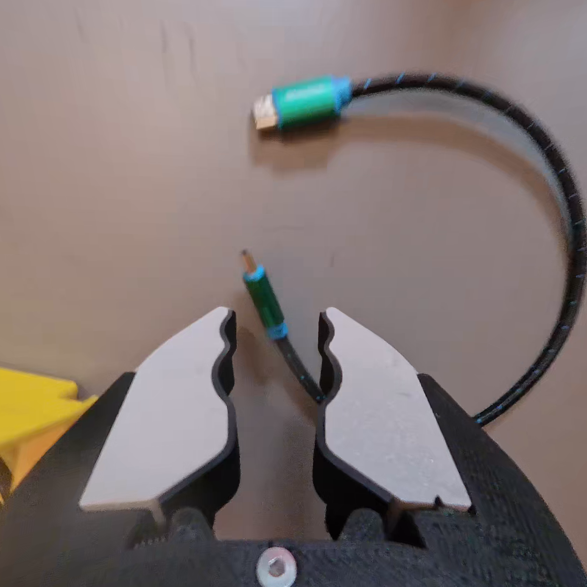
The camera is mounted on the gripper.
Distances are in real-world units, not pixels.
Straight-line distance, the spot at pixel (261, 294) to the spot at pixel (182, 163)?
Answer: roughly 0.071 metres
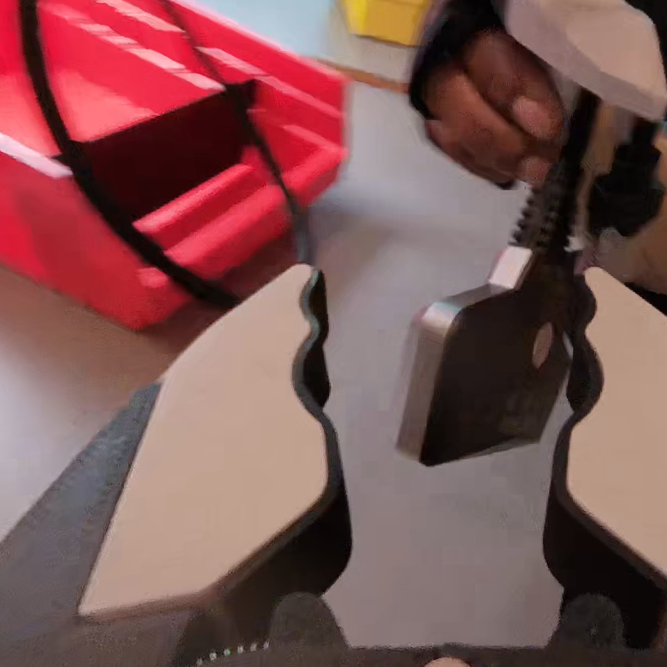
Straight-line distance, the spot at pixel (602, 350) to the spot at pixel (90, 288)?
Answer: roughly 0.308 metres
